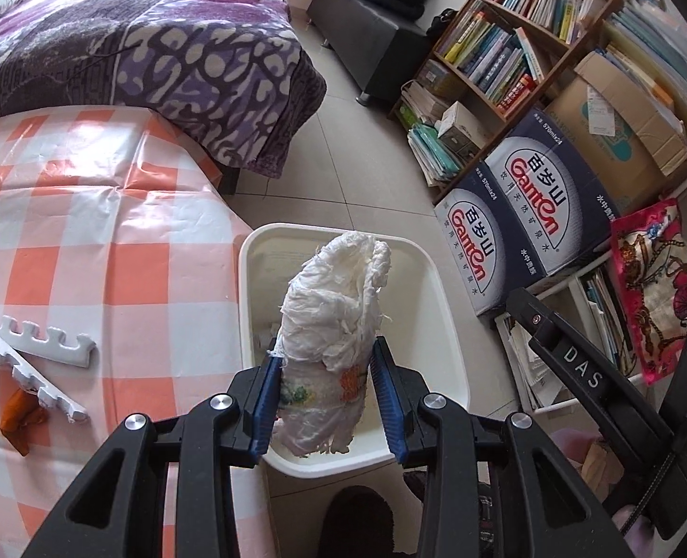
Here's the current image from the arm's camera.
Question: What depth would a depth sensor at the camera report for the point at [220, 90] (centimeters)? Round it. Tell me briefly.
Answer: About 32 centimeters from the camera.

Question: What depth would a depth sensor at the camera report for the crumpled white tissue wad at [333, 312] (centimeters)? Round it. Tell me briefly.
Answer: About 10 centimeters from the camera.

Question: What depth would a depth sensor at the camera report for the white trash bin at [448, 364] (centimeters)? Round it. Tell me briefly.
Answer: About 30 centimeters from the camera.

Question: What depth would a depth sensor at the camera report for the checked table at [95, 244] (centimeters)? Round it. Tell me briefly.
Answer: About 18 centimeters from the camera.

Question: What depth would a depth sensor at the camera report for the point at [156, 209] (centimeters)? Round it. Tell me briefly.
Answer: About 22 centimeters from the camera.

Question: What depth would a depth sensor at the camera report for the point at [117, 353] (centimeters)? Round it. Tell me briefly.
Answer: About 16 centimeters from the camera.

